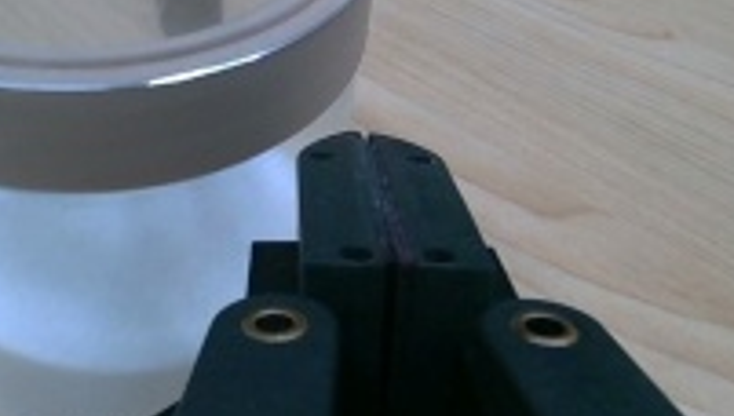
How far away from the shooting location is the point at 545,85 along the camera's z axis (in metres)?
0.247

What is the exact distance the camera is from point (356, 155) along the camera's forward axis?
11.3 cm

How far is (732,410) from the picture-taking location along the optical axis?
177 millimetres

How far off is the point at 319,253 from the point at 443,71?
0.172m

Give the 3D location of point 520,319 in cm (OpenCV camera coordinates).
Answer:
(1.4, 1.0, 7.6)

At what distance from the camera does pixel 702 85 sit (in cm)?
25.8

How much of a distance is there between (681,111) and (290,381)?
0.211m

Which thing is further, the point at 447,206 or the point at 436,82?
the point at 436,82

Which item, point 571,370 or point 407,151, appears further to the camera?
point 407,151

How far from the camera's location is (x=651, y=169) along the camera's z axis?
0.226 meters

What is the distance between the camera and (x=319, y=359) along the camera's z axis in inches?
2.72

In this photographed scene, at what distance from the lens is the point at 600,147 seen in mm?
230

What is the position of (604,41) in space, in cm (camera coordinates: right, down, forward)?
(7.8, -5.5, 26.7)

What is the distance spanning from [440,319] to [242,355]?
2.2 cm

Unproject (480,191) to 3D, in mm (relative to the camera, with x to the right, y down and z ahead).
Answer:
(29, -5, 211)

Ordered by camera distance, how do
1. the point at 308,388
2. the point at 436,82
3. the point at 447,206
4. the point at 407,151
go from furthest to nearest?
the point at 436,82 > the point at 407,151 > the point at 447,206 > the point at 308,388

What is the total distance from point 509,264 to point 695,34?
13.4 centimetres

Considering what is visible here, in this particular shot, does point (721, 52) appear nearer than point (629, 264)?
No

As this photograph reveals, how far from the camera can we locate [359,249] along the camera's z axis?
8.3cm

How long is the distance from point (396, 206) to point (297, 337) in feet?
0.082

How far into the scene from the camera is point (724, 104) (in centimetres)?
25.2

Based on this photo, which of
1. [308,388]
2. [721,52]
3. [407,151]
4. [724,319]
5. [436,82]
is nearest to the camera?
[308,388]

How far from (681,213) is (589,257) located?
0.033 metres
